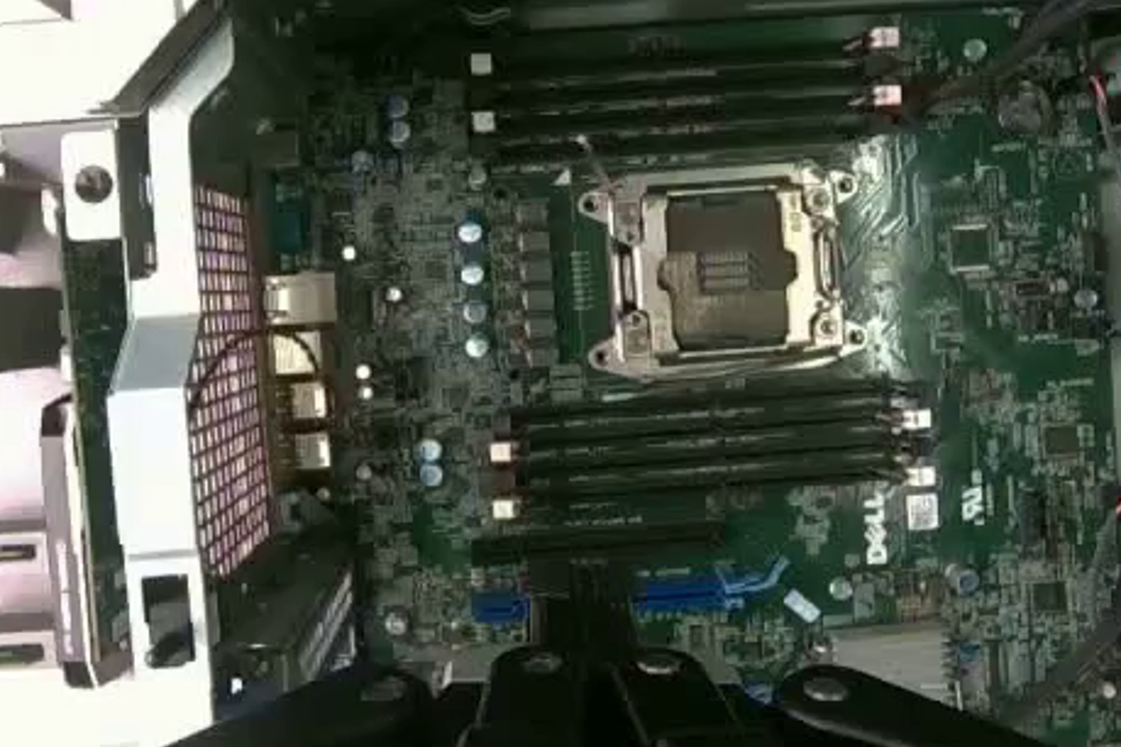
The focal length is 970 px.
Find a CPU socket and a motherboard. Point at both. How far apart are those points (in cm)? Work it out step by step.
CPU socket: pixel (721, 252), depth ≈ 35.1 cm
Motherboard: pixel (653, 301), depth ≈ 34.9 cm
Difference across the image ≈ 3.1 cm
Depth difference = 35.1 − 34.9 = 0.2 cm
Total distance = √(difference across the image² + depth difference²) = √(3.1² + 0.2²) = 3.1 cm
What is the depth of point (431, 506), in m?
0.35
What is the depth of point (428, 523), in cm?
35.5
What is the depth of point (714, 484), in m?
0.35
